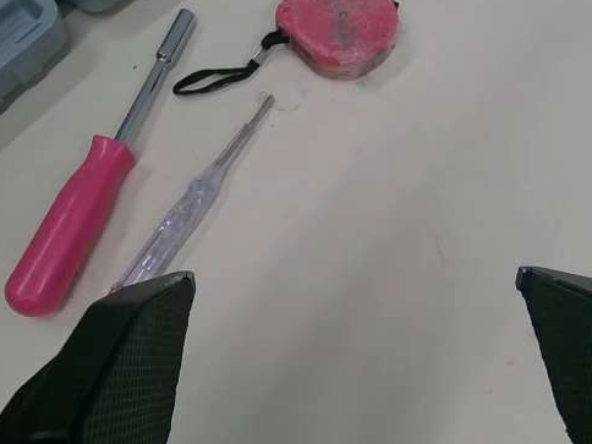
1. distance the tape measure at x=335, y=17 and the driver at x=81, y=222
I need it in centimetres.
16.4 centimetres
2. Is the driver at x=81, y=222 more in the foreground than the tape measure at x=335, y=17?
yes
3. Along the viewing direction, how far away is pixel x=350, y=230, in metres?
0.230 metres
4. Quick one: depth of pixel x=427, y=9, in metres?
0.276 metres
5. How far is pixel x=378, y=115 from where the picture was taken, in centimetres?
25.2 centimetres
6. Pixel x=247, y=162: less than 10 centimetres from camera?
no
